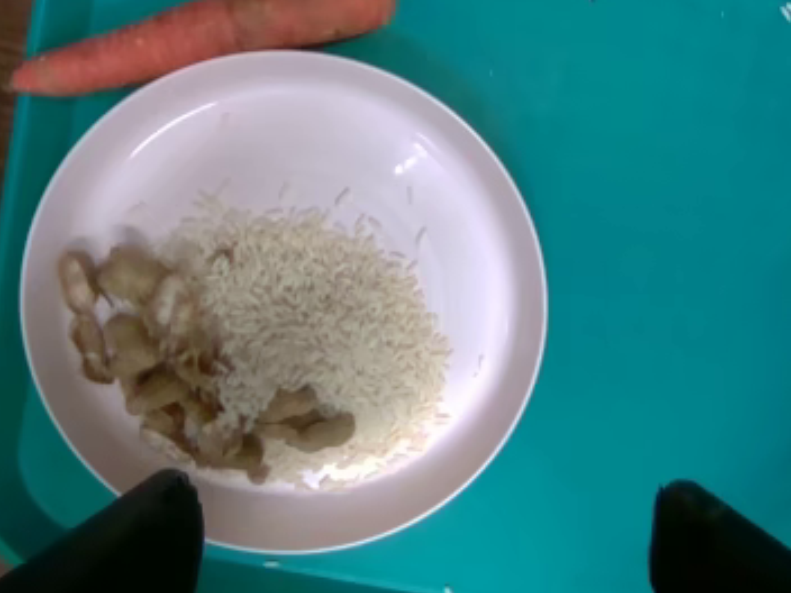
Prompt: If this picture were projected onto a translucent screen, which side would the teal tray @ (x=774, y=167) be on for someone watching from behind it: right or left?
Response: left

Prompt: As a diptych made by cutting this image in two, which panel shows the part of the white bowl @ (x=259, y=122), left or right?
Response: left

